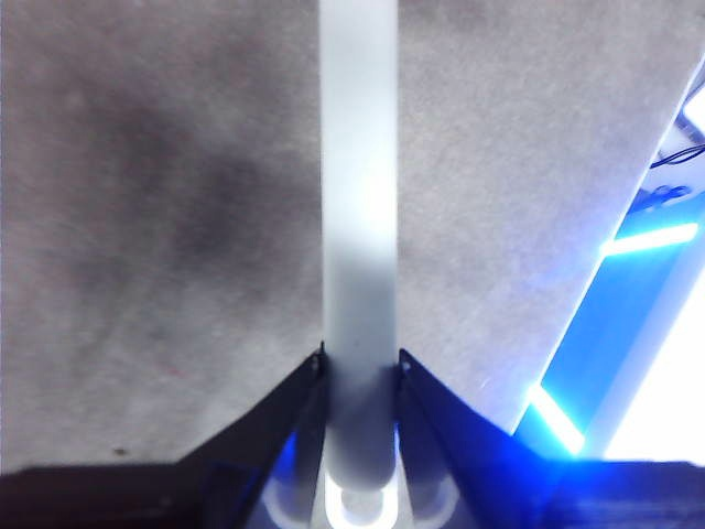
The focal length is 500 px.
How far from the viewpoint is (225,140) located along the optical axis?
0.224 meters

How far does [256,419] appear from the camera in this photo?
0.084m

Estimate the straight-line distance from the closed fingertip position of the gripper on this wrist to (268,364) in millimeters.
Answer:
102

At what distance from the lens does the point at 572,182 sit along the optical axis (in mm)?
221

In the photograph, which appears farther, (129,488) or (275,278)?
(275,278)

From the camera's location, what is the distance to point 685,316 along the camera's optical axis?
220 mm

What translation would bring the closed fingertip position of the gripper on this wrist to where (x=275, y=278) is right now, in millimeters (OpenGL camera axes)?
(-38, 21, -91)

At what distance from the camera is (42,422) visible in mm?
226

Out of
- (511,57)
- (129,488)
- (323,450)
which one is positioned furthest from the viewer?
(511,57)

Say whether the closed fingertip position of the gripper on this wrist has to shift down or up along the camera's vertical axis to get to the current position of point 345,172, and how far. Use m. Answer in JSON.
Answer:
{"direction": "up", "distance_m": 0.047}

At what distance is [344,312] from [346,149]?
35 millimetres

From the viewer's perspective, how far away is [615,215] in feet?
0.724

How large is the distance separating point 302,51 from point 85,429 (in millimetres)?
195

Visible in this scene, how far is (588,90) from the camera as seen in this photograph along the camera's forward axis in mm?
220

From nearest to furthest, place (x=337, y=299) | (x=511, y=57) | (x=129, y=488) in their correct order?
(x=129, y=488), (x=337, y=299), (x=511, y=57)

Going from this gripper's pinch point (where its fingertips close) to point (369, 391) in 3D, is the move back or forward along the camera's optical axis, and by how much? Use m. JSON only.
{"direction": "back", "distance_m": 0.023}

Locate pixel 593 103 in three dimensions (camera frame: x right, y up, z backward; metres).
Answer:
(0.102, 0.071, -0.220)

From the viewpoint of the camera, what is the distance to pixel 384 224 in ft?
0.355

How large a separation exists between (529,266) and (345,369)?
13.7cm

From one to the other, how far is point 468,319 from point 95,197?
0.175 meters

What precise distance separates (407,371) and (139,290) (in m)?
0.160

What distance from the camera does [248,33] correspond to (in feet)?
0.733

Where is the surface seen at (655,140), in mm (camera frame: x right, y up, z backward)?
(129, 55, -219)

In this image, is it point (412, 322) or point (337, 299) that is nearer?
point (337, 299)

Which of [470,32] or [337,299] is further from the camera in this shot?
[470,32]

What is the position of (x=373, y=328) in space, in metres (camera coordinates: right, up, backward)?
(0.003, -0.014, -0.110)
